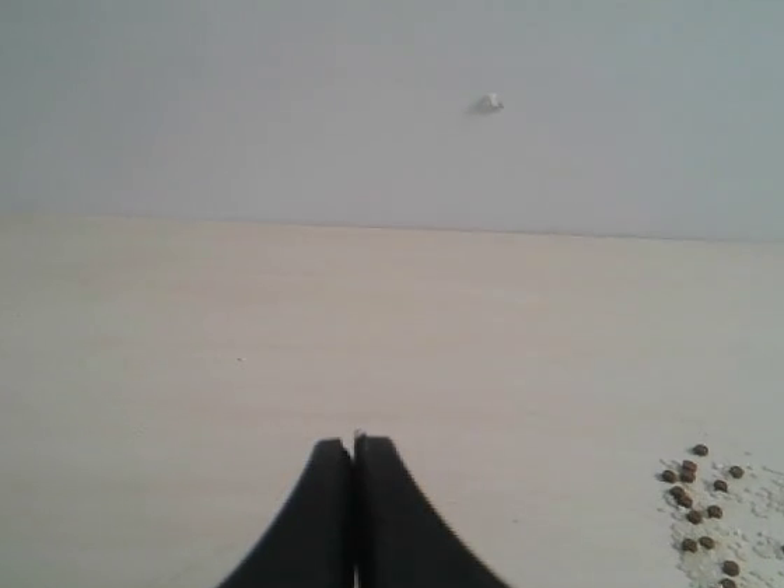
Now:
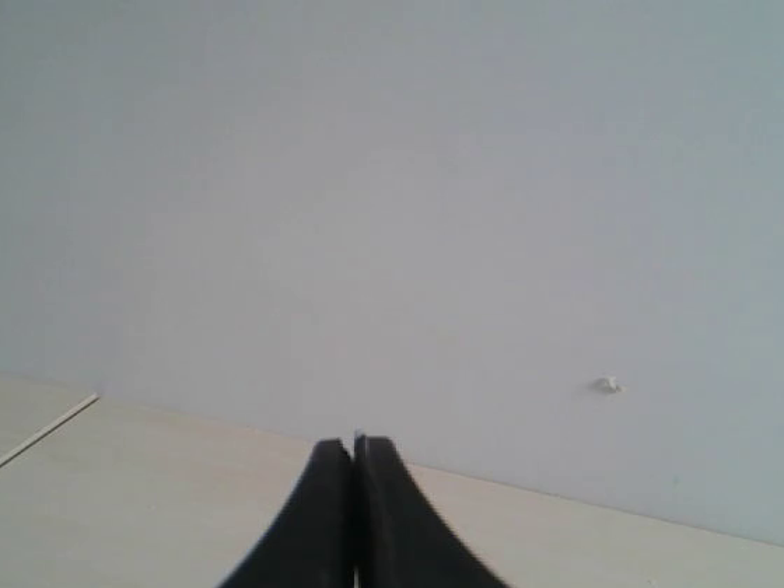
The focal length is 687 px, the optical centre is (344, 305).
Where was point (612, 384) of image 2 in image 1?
[494, 101]
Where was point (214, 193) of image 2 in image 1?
out of view
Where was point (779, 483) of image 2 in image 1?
[661, 179]
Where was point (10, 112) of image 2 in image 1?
out of view
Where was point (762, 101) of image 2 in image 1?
out of view
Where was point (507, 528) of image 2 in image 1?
[399, 272]
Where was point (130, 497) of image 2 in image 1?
out of view
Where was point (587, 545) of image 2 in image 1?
[478, 273]
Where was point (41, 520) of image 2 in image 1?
out of view
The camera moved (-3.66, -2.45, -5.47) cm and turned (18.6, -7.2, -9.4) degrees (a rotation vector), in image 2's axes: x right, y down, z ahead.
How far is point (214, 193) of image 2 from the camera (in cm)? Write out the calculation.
Match in image 1: out of view, so can't triangulate
Depth by eye ≈ 68.6 cm
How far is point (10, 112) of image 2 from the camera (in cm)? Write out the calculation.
Match in image 1: out of view, so can't triangulate
Depth by eye ≈ 70.3 cm
